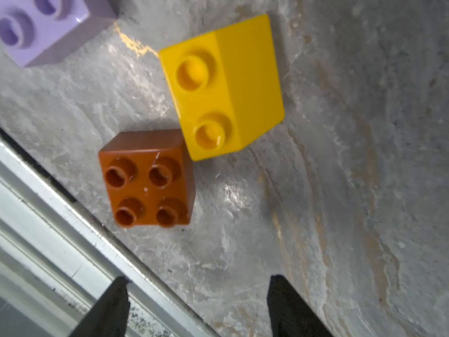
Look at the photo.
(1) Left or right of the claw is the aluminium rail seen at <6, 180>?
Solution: left
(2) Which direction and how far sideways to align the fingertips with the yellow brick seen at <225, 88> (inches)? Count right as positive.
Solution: 0.2
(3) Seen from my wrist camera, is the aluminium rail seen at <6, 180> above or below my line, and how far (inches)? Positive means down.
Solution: -0.9
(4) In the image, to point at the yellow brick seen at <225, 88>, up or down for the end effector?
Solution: up
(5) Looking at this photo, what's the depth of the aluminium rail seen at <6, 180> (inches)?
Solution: 4.7
